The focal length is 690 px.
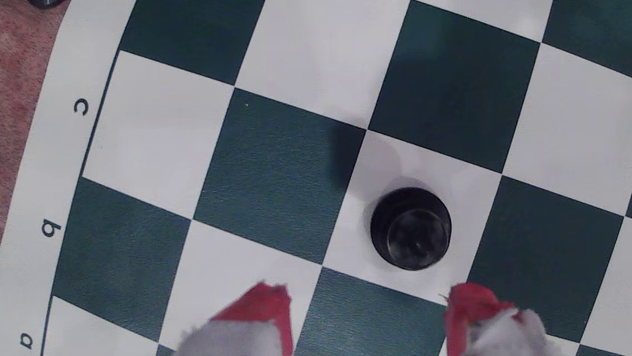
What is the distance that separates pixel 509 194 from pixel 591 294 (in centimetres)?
3.7

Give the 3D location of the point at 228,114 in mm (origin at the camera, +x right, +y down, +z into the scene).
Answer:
(-23, -17, 181)

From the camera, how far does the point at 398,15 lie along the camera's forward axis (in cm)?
17.6

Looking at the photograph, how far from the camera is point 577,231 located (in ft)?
0.565

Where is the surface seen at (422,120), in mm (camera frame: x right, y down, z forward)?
(27, -15, 176)

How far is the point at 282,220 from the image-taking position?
179mm

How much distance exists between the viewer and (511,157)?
174 millimetres

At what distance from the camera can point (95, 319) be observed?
185 mm

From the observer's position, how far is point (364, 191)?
177mm

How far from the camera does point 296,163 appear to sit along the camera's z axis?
179 mm

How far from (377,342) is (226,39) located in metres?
0.091

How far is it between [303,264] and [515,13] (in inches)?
3.45

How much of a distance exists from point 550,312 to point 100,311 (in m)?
0.126

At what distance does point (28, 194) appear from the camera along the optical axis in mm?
187

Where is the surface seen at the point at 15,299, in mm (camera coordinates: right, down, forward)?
(-94, 38, 188)

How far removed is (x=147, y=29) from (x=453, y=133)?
8.8 centimetres

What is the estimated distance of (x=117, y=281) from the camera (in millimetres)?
184

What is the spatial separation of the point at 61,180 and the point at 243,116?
0.191 ft
